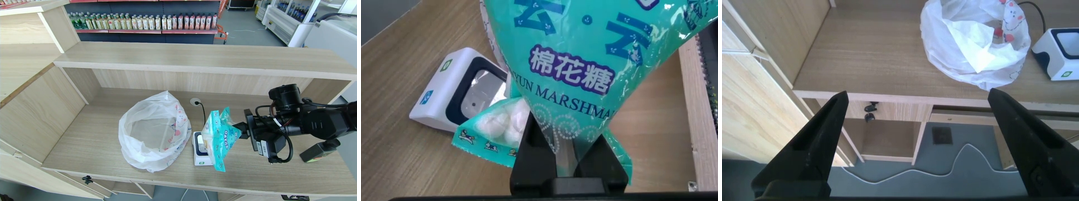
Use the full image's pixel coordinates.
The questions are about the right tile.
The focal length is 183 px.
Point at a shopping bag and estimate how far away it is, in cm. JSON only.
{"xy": [973, 39], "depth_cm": 34.6}
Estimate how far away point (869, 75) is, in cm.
41.5
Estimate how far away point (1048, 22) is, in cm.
55.7
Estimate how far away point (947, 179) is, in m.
0.962
